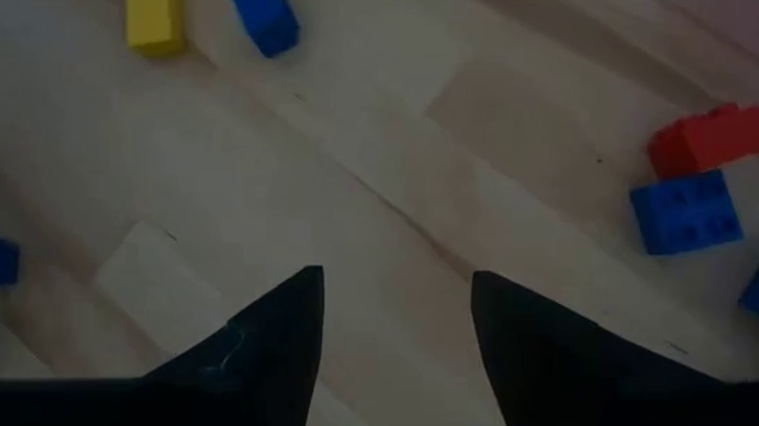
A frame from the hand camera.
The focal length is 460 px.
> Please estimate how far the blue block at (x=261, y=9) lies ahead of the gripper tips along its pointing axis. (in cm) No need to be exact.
around 14 cm
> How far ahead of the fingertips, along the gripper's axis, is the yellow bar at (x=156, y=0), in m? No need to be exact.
around 0.17 m
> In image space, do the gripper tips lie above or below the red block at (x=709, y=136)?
below
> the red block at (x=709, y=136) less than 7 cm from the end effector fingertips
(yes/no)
no
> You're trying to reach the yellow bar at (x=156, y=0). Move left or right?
left
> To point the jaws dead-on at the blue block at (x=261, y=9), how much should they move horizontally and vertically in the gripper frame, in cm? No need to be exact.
6 cm left, then 7 cm up
